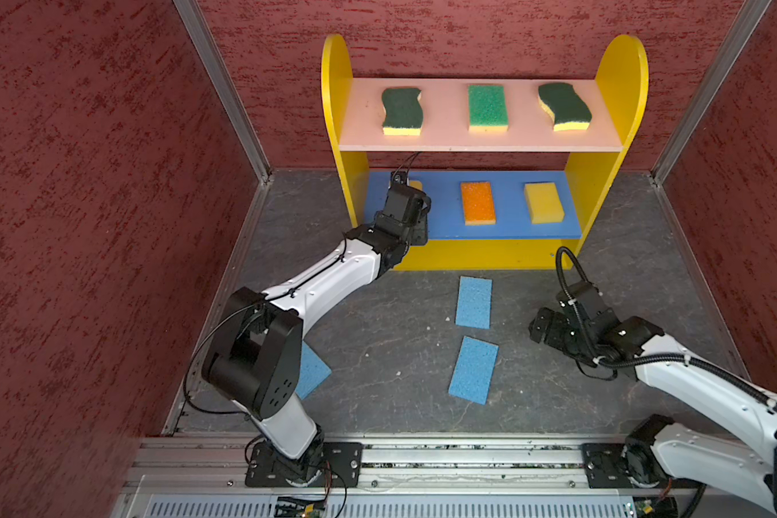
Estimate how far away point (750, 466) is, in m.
0.503
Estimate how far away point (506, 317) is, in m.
0.949
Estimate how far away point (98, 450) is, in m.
0.687
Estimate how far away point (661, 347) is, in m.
0.574
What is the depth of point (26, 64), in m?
0.559
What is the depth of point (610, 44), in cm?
76.1
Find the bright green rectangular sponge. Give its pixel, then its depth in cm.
(488, 113), 73.2 cm
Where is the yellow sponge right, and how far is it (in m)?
(545, 205), 0.941 m
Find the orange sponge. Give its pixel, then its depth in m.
(478, 200), 0.959 m
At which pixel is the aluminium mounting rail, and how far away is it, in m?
(156, 463), 0.780 m
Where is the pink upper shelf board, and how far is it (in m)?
(445, 103), 0.777 m
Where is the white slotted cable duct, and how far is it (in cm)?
(159, 509), 72.5 cm
